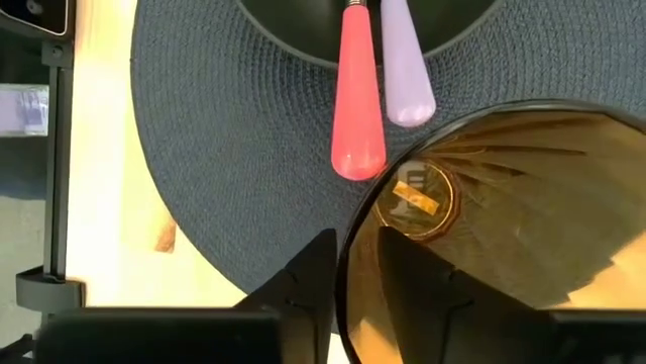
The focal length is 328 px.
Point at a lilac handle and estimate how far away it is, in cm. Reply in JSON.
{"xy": [404, 70], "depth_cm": 11.5}
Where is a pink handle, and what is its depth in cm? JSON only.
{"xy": [355, 91], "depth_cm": 11.9}
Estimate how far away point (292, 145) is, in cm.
22.4
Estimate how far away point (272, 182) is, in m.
0.228
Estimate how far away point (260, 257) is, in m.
0.234
